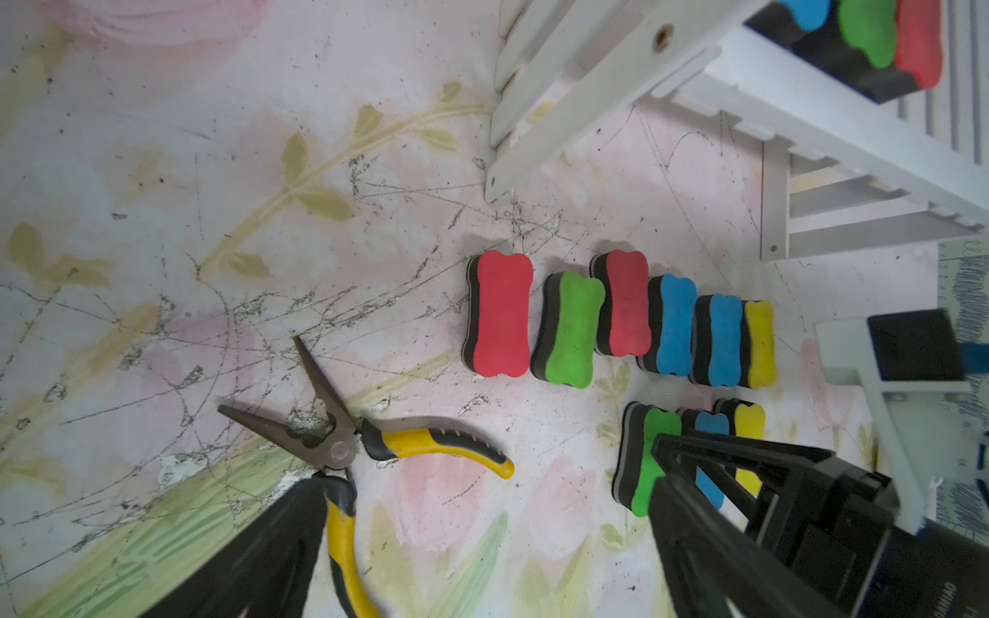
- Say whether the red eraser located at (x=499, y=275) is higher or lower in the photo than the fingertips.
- Higher.
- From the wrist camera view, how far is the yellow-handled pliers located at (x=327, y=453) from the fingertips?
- About 121 millimetres.
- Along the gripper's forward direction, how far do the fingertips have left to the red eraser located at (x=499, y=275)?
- Approximately 132 millimetres.
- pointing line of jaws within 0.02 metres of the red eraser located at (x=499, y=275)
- Yep.
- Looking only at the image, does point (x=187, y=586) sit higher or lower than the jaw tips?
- Lower.
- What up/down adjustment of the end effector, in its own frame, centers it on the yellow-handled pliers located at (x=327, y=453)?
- Down 60 millimetres.
